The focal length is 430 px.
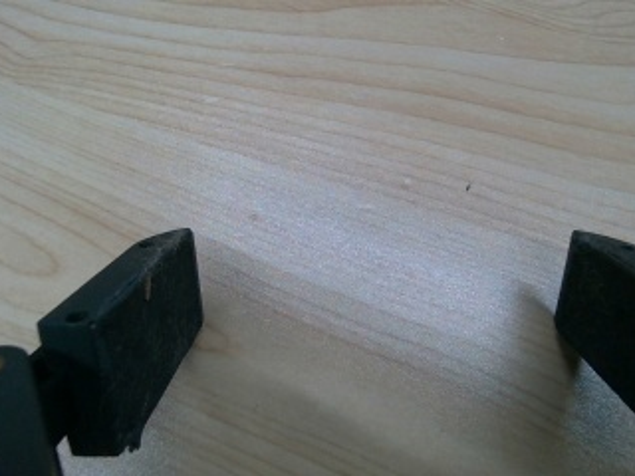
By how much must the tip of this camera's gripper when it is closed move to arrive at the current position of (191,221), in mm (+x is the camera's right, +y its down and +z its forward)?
(-48, -13, 2)

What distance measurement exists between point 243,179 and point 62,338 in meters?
0.072

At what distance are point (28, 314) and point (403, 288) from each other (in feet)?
0.291

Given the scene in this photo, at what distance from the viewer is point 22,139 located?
12.8cm

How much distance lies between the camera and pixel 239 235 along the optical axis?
111 mm

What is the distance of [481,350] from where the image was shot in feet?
0.312

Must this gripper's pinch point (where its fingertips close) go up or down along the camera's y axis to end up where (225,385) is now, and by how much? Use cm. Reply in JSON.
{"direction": "down", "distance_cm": 2.4}

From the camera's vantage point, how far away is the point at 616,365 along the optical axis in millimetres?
72

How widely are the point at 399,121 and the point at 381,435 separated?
0.276ft

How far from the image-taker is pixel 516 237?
10.7 cm

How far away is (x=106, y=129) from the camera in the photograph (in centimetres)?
12.9

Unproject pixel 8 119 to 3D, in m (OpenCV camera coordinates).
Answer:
(-0.091, -0.035, 0.132)

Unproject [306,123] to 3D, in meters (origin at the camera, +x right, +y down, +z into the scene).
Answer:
(-0.003, -0.033, 0.126)

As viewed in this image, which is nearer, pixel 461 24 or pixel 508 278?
pixel 508 278

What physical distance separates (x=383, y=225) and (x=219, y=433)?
61 millimetres

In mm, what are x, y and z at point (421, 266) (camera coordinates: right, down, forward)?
(26, 7, 105)

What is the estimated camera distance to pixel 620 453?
0.085 meters

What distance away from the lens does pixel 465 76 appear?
5.20 inches

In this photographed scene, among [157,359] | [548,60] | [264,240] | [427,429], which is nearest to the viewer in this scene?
[157,359]

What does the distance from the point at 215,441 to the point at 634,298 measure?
0.273 ft

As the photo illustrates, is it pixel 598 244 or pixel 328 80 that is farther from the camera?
pixel 328 80

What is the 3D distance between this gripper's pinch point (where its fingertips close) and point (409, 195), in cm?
2.2

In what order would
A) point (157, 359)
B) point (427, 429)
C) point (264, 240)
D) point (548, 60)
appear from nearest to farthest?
point (157, 359)
point (427, 429)
point (264, 240)
point (548, 60)

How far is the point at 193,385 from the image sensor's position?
9.5 centimetres

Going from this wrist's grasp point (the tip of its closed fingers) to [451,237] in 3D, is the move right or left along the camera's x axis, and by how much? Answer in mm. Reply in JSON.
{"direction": "right", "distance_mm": 19}

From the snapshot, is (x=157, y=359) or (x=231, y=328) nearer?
(x=157, y=359)

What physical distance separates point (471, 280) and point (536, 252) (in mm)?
19
